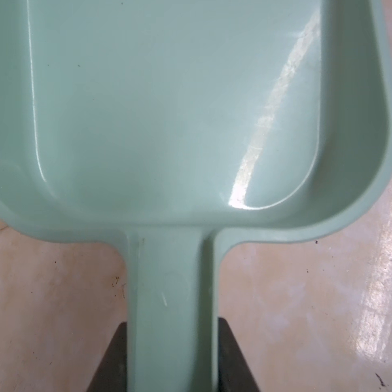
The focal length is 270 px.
which way in the cam pic up or down so the jaws face the dustpan at x=175, y=99
Up

How far forward along the gripper's axis does the dustpan at x=175, y=99 sit relative to the gripper's fingertips? No need to be exact.
Roughly 6 centimetres

